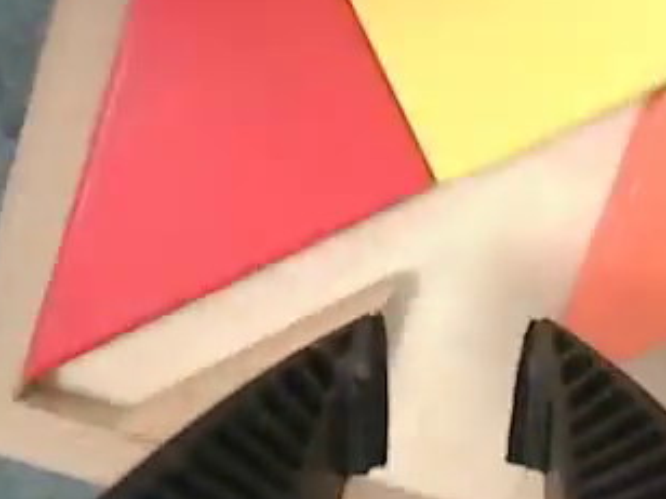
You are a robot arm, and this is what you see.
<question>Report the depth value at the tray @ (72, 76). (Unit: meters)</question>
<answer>Roughly 0.144 meters.</answer>
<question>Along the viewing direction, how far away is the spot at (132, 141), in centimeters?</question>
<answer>Roughly 14.6 centimeters.</answer>
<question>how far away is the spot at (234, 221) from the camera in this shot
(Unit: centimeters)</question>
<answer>Roughly 14.9 centimeters.</answer>
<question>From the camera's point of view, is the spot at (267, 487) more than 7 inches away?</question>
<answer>No.</answer>
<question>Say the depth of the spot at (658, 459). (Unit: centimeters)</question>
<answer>Roughly 9.9 centimeters.</answer>
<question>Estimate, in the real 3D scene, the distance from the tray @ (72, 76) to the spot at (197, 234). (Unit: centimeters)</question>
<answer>Roughly 2.9 centimeters.</answer>
